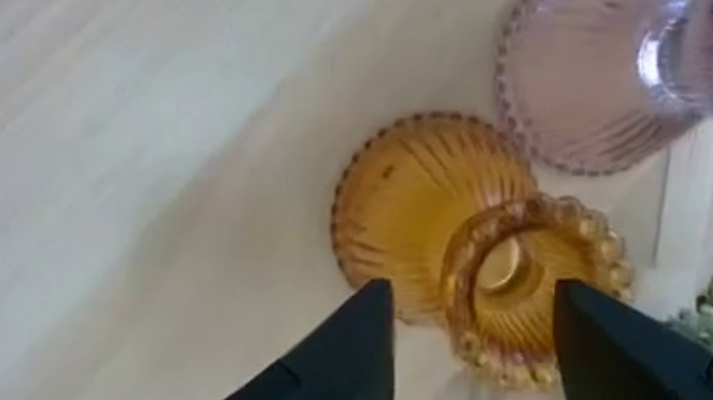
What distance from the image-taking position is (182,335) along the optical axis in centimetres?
20.5

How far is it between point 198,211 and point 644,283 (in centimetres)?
28.5

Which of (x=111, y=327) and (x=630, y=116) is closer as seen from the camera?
(x=630, y=116)

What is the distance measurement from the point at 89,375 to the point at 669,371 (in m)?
0.182

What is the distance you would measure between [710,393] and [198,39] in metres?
0.172

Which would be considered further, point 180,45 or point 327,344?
point 180,45

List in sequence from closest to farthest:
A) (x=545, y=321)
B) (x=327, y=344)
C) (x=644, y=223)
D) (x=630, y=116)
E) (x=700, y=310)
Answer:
(x=327, y=344), (x=545, y=321), (x=630, y=116), (x=700, y=310), (x=644, y=223)

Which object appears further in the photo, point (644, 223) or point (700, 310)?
point (644, 223)

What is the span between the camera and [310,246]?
0.674ft

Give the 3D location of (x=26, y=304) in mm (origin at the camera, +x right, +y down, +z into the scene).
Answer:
(-98, 32, 199)

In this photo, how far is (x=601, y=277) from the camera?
123 millimetres

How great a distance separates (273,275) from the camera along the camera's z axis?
20.5cm

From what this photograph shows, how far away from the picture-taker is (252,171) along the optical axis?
20.1 cm

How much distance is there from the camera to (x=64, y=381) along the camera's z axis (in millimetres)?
203

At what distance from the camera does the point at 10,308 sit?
0.653 feet

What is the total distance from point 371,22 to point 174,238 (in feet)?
0.298

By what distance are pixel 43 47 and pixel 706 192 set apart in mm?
355

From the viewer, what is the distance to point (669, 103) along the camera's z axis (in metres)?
0.156

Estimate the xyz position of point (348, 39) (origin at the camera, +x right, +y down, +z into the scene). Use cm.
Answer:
(-0.2, -5.0, 19.8)

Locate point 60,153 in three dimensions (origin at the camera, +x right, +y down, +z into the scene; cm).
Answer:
(-8.6, -1.4, 19.6)

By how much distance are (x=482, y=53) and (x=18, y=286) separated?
160 mm

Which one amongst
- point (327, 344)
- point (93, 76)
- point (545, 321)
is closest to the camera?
point (327, 344)

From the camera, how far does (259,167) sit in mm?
201
